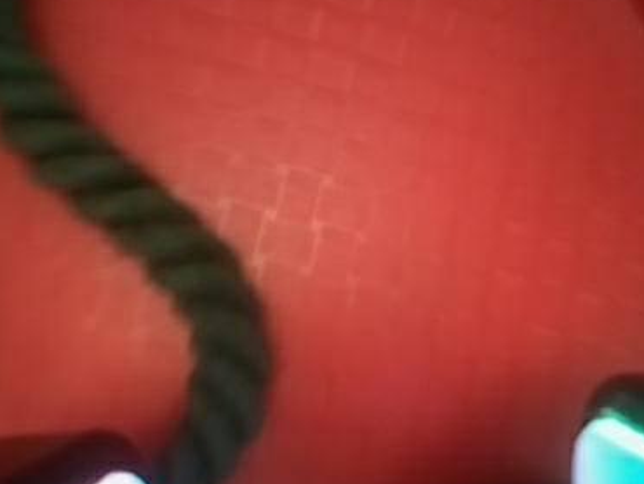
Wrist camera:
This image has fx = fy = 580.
distance camera the point at [568, 455]
(in meters) Roughly is fine. Digits only.
0.10
What's the distance to the point at [32, 136] from the camera position in meters? Roughly is fine. Digits only.
0.10
What is the depth value of the point at [98, 11] in meters? Roughly is fine. Digits only.
0.11
What's the depth of the point at [221, 436] in this frame in meters? Roughly is fine. Digits only.
0.10
So how far away from us is the point at [383, 141] in this picture in meters? Roughly is fine. Digits only.
0.11
Estimate the distance between the camera and the point at [420, 70]. (in meters) Roughly is fine. Digits only.
0.11
